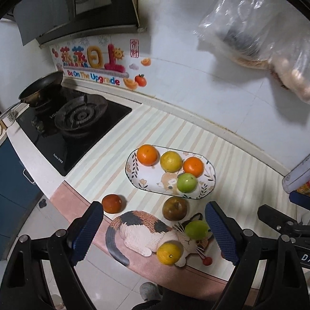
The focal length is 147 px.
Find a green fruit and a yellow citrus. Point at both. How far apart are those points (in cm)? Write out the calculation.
Green fruit: at (187, 183), depth ~ 37.7 cm
Yellow citrus: at (171, 161), depth ~ 41.0 cm
Difference across the image ~ 6.9 cm
Depth difference = 41.0 - 37.7 = 3.3 cm
Distance = sqrt(difference across the image**2 + depth difference**2) = sqrt(6.9**2 + 3.3**2) = 7.6 cm
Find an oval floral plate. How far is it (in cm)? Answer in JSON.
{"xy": [137, 171], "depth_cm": 45.0}
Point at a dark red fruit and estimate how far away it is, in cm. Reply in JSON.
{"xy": [114, 203], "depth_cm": 35.1}
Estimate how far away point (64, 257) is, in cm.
5.4
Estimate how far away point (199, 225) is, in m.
0.33
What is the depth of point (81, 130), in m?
0.53
